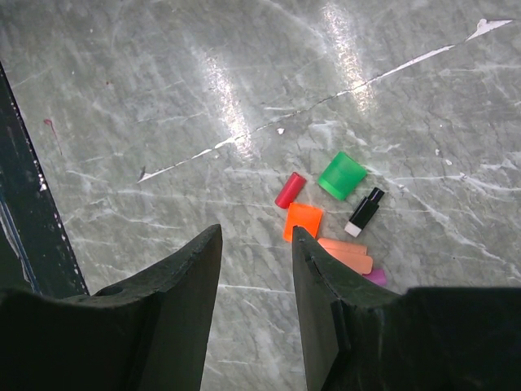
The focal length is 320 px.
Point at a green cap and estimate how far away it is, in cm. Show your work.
Pixel: (344, 173)
Edges: (330, 192), (353, 161)
Apparent span = sqrt((353 - 330)^2 + (192 - 161)^2) = 39 px
Actual span ≈ 2.9 cm
Distance from the camera = focal length * actual span / apparent span = 320 * 2.9 / 39 = 23.8 cm
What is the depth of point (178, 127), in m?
0.290
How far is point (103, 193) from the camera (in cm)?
32.0
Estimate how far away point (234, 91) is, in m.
0.273
